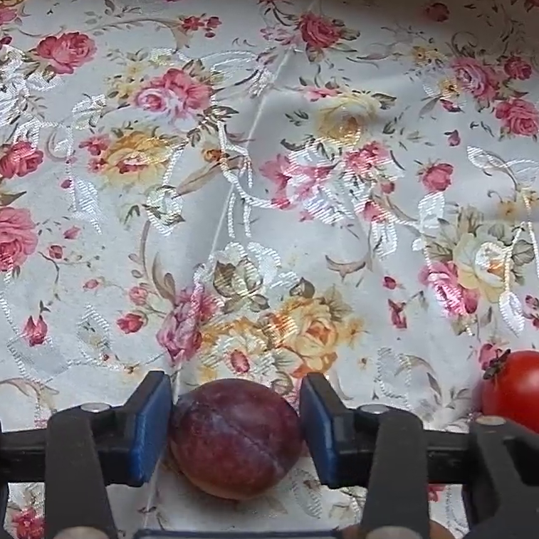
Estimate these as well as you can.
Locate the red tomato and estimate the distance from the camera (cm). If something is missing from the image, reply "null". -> (527,394), 16 centimeters
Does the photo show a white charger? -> nope
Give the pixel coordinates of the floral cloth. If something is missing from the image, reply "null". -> (164,152)
